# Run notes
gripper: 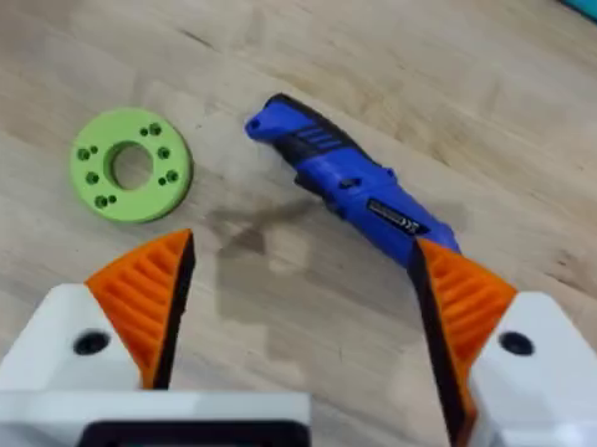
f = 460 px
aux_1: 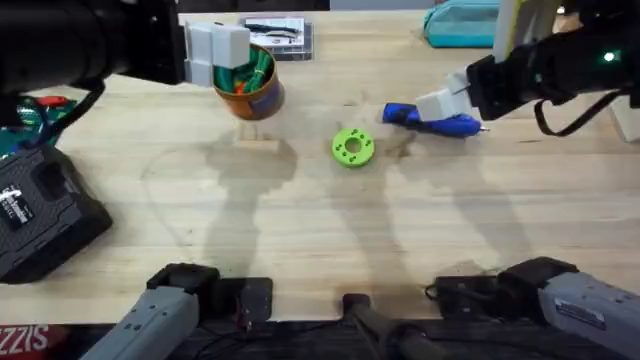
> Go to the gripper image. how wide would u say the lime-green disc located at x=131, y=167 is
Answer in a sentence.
The span of the lime-green disc located at x=131, y=167 from edge to edge is 7.9 cm.
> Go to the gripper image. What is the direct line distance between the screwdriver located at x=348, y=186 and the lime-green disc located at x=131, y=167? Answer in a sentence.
distance from the screwdriver located at x=348, y=186 to the lime-green disc located at x=131, y=167 is roughly 15.8 cm
